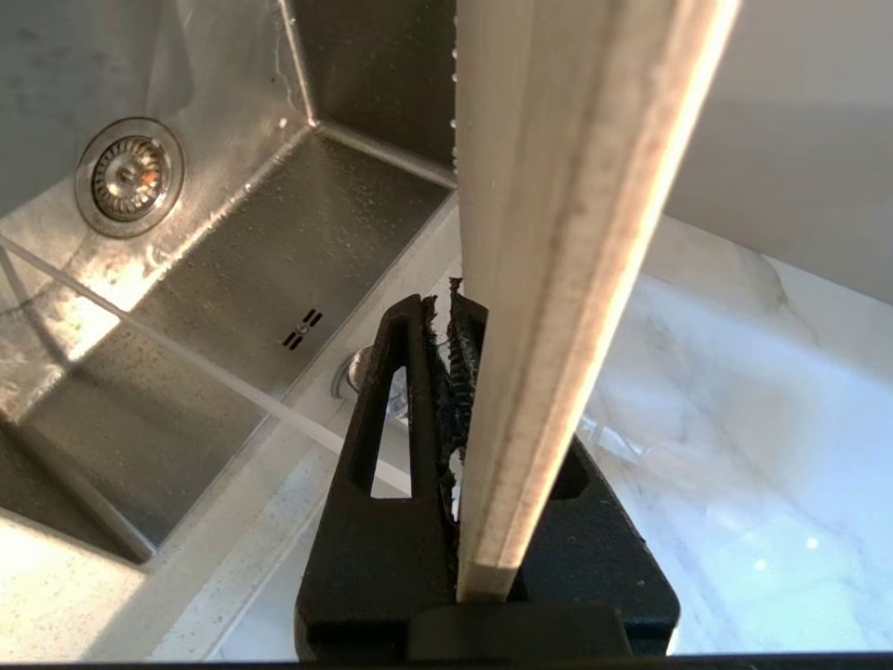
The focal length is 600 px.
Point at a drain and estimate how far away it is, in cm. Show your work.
Position in the image: (132, 161)
Endpoints: (129, 118), (129, 236)
Apparent size = 236 − 118 = 118 px
Actual size ≈ 11.2 cm
Depth = focal length × actual size / apparent size = 600 × 11.2 / 118 = 56.9 cm
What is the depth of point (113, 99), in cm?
50.6
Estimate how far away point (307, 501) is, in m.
0.602
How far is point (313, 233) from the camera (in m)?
0.663
